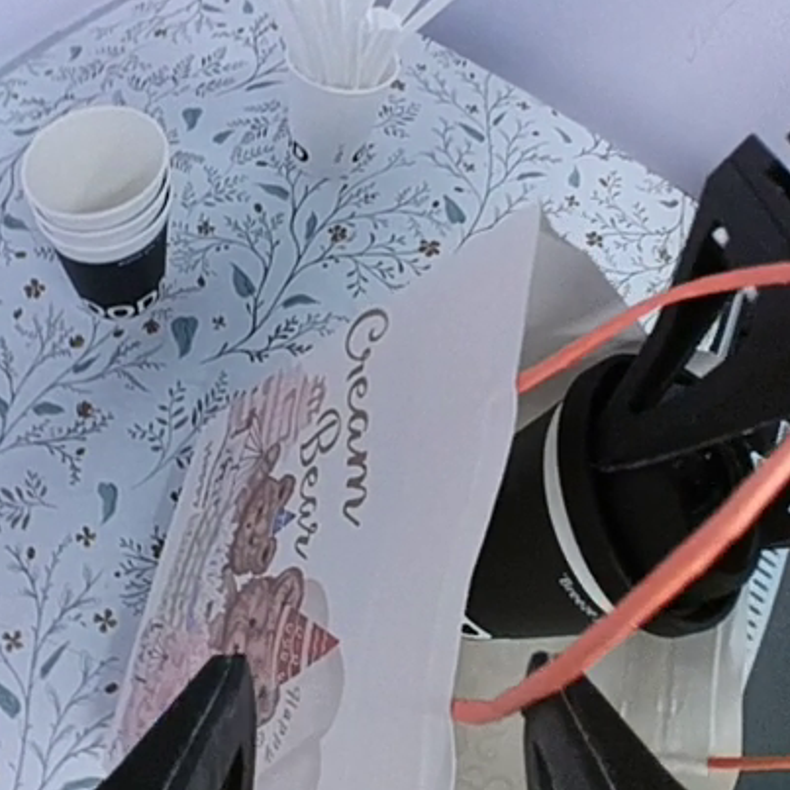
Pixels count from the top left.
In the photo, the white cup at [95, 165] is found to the left of the gripper.
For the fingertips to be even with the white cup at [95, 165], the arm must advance 32 cm.
